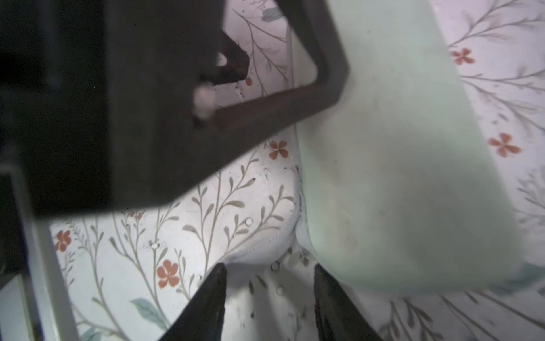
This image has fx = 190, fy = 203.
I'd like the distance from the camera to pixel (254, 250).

approximately 0.118 meters

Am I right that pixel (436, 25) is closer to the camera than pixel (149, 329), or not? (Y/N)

N

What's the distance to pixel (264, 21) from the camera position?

approximately 0.175 meters

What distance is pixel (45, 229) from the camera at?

approximately 0.150 meters

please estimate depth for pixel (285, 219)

approximately 0.120 meters

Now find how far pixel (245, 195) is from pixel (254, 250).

approximately 0.033 meters

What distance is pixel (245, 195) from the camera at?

approximately 0.129 meters

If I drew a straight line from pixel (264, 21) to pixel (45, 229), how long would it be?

approximately 0.243 meters

